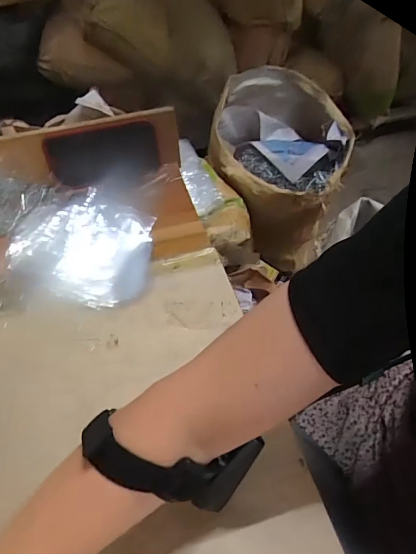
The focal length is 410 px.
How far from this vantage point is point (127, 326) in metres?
0.441

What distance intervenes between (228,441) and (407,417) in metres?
0.315

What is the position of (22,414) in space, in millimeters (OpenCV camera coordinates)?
(-181, 134, 394)

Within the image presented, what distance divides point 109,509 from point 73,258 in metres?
0.305

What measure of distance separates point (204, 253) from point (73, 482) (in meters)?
0.307

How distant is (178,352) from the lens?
0.423 m

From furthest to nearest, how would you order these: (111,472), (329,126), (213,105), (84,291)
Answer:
(213,105) > (329,126) > (84,291) > (111,472)

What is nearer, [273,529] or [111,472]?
[111,472]

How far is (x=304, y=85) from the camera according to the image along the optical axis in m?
0.927

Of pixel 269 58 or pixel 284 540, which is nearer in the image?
pixel 284 540

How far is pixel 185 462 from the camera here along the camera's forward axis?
26.0 centimetres

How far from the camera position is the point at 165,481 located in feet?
0.845

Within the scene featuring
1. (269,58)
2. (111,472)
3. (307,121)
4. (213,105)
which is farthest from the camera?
(213,105)

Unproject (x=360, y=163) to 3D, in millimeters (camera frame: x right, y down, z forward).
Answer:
(620, -461, 1646)

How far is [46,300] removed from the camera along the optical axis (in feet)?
1.515

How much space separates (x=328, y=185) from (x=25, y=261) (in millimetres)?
580

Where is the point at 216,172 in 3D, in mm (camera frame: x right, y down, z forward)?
(18, -221, 859)

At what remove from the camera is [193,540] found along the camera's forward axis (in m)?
0.312

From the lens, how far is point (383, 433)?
506mm

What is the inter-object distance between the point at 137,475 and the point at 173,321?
8.07 inches

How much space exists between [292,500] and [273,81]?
2.788 feet

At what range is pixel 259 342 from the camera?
25.5cm

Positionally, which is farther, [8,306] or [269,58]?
[269,58]
